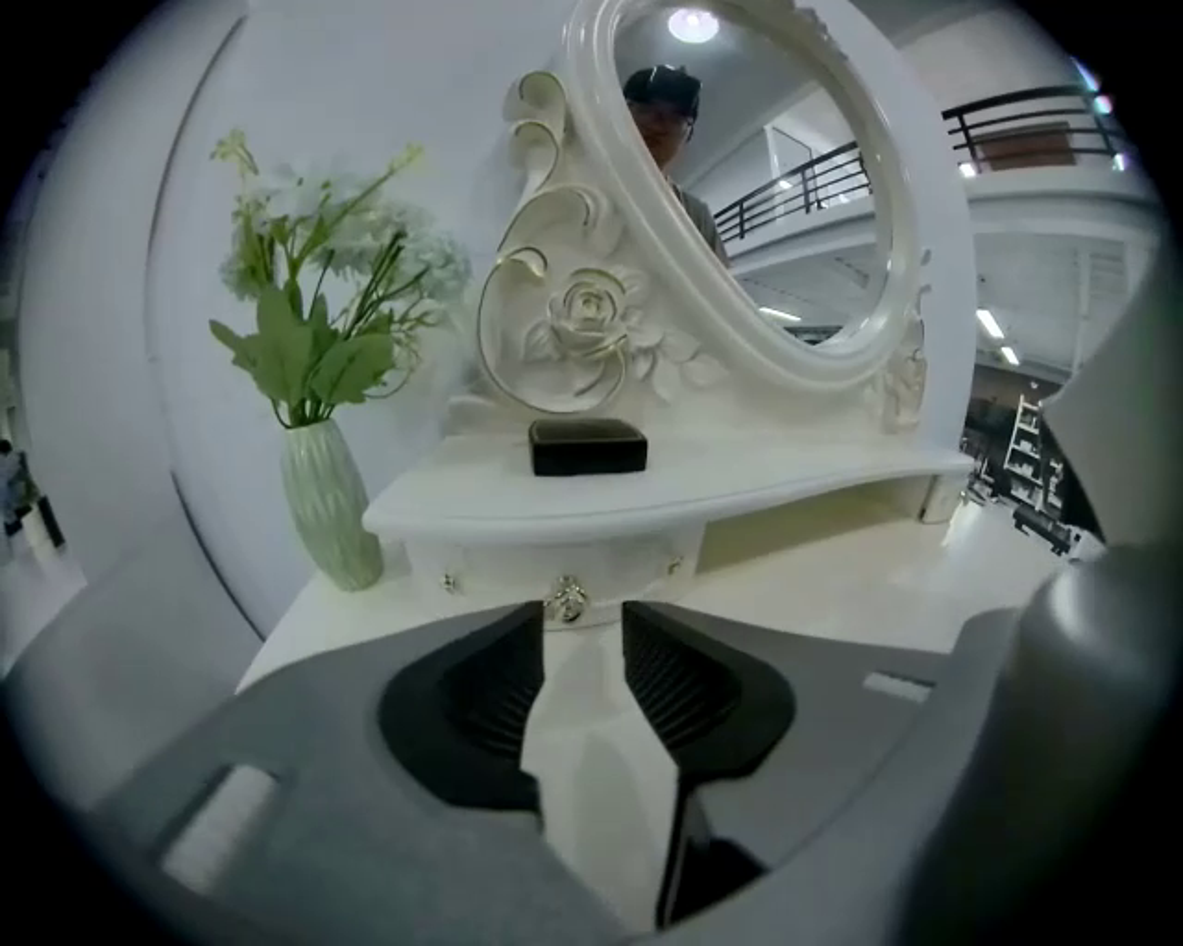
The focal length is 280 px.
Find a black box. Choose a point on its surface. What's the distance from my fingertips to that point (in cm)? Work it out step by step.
Where the fingertips would meet: pixel (610, 599), depth ≈ 11.0 cm
Black box: pixel (586, 444), depth ≈ 14.7 cm
Ahead = object depth − fingertip depth = 14.7 − 11.0 = 3.7 cm
Right of the fingertips ≈ -1.0 cm
Down from the fingertips ≈ -6.8 cm
Total distance = √(ahead² + right² + down²) = √(3.7² + (-1.0)² + (-6.8)²) = 7.8 cm
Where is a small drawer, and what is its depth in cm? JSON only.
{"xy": [527, 560], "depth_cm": 13.1}
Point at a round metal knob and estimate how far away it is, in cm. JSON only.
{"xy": [568, 599], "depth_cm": 14.5}
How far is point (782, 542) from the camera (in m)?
0.238
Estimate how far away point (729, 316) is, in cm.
20.8
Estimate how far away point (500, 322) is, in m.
0.189
